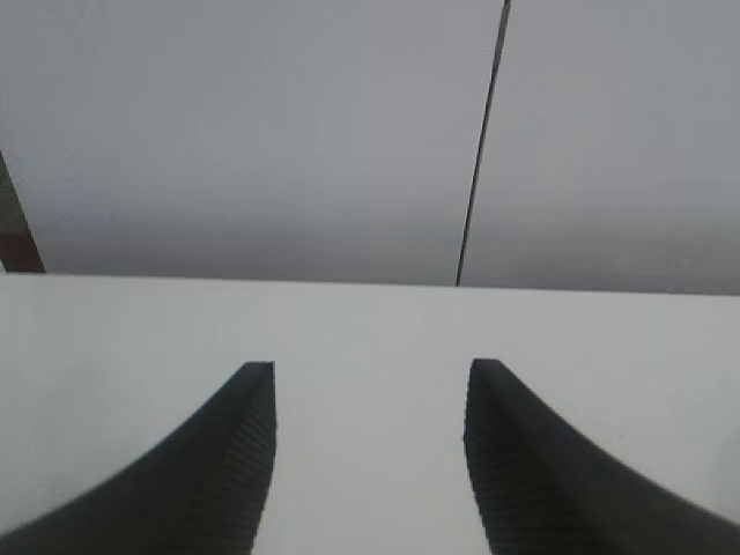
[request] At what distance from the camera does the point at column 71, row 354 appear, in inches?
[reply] Roughly 17.8 inches.
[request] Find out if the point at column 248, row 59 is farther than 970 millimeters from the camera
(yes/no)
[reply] no
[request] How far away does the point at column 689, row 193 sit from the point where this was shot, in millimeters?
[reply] It's 553 millimeters away.
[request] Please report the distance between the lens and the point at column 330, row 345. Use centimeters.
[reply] The depth is 46.9 centimeters.
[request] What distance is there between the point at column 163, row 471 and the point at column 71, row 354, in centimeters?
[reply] Around 42.7 centimeters.
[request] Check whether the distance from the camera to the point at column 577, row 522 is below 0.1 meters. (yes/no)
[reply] yes
